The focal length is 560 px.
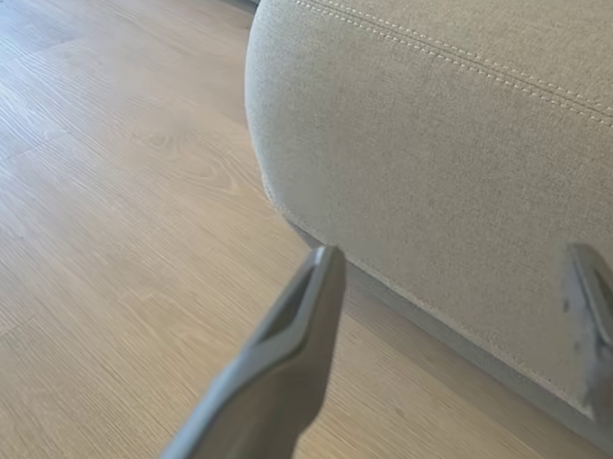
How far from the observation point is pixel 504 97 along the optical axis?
1.081 feet

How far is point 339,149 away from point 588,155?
210 millimetres

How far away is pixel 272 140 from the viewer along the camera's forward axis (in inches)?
20.63

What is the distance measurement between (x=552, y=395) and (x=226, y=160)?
586 mm

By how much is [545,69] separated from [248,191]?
542 millimetres

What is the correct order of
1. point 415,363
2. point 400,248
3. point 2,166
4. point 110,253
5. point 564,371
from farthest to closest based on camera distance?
point 2,166 → point 110,253 → point 415,363 → point 400,248 → point 564,371

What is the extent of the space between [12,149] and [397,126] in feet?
2.292

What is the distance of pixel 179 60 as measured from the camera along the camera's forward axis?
109.3 centimetres

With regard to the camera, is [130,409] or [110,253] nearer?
[130,409]

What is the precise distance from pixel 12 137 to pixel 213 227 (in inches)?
14.75

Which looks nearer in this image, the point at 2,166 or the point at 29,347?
the point at 29,347

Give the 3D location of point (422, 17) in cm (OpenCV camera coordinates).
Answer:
(7.6, -14.7, 37.7)

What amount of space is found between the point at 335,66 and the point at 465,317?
221 millimetres

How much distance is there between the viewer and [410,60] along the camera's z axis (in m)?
0.376

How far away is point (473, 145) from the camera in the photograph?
0.354m

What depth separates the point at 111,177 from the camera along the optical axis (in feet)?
2.797

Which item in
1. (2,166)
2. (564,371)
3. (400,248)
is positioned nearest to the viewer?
(564,371)

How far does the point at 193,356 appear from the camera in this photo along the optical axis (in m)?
0.622

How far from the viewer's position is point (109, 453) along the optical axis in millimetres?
559

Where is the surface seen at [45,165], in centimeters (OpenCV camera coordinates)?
(-34.8, -9.0, 88.2)

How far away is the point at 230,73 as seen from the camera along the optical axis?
3.446 ft

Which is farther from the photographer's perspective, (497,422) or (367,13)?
(497,422)

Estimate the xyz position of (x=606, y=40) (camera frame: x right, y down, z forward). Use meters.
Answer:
(0.180, -0.117, 0.308)
